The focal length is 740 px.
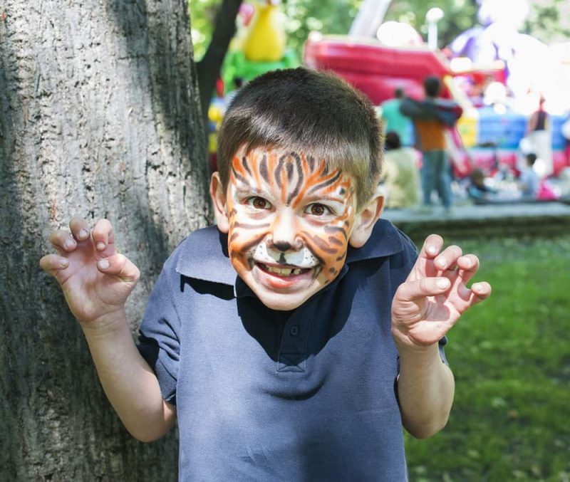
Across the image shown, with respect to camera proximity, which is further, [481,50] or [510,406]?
[481,50]

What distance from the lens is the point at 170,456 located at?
2156mm

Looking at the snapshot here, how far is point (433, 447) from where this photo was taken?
4078 mm

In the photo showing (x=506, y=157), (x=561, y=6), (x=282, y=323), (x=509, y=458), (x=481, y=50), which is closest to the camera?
(x=282, y=323)

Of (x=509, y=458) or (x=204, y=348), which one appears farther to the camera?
(x=509, y=458)

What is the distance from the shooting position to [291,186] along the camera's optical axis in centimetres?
161

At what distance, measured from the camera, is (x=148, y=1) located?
6.68 feet

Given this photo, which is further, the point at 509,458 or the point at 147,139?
the point at 509,458

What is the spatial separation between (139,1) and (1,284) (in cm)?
84

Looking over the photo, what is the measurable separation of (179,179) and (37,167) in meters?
0.42

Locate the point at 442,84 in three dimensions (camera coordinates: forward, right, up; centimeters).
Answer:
(1575, 336, 333)

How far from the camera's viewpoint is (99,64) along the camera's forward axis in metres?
1.94

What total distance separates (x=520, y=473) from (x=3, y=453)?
271 cm

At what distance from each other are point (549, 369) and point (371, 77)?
11.9m

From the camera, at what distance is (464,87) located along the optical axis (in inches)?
878

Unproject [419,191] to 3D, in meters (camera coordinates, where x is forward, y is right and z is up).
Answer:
(11.80, 2.14, 0.79)

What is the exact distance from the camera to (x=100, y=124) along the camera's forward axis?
6.41 feet

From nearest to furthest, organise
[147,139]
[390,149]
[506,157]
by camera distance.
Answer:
[147,139] < [390,149] < [506,157]

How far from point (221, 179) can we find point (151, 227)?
0.39 m

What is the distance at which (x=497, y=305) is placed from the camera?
6.75 m

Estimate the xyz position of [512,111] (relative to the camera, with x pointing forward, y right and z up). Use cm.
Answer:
(1867, 574, 327)

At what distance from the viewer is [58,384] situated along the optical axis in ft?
6.36

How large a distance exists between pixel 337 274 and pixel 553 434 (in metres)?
3.01
